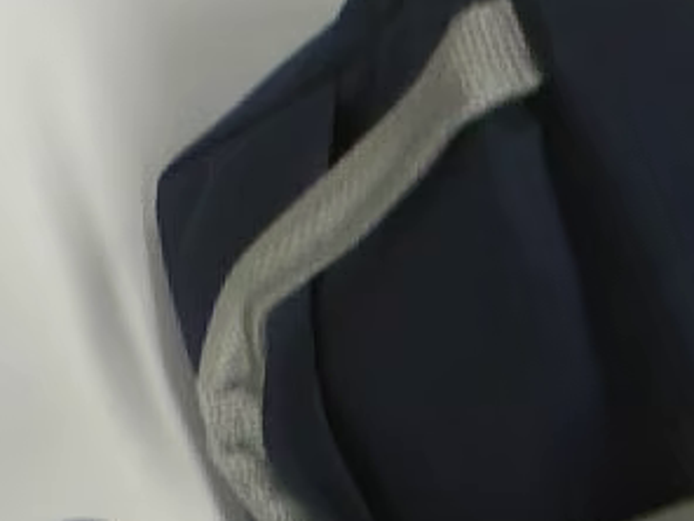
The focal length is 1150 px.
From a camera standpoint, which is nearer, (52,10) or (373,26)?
(373,26)

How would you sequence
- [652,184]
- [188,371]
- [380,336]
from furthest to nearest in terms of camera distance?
1. [188,371]
2. [380,336]
3. [652,184]

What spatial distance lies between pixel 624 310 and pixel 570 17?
4.8cm

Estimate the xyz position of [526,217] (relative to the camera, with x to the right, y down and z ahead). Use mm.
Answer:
(30, -7, 195)

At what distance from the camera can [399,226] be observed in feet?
0.729

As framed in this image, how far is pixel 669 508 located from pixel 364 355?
77 millimetres

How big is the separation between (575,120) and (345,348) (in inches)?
3.19

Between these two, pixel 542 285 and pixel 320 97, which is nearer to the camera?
pixel 542 285

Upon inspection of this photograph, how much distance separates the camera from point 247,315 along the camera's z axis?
0.814 feet

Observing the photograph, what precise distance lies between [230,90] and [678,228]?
29.4cm

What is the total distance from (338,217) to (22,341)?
0.688 ft

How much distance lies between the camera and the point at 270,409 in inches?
10.47

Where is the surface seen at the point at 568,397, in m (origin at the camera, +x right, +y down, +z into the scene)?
(0.038, 0.023, 0.195)

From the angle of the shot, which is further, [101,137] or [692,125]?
[101,137]

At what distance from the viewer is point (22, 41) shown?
44.0 cm

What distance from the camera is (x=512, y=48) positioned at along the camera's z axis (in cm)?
19.1

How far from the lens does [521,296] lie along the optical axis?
198 millimetres

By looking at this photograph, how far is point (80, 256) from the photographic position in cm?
41.3

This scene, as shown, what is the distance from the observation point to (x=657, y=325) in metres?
0.183

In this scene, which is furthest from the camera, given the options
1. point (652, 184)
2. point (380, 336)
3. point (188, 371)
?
point (188, 371)

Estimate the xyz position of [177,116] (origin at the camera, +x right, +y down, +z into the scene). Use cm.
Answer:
(-6.5, -5.5, 44.3)

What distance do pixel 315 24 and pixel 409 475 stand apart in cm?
27.6

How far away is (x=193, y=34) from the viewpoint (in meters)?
0.458
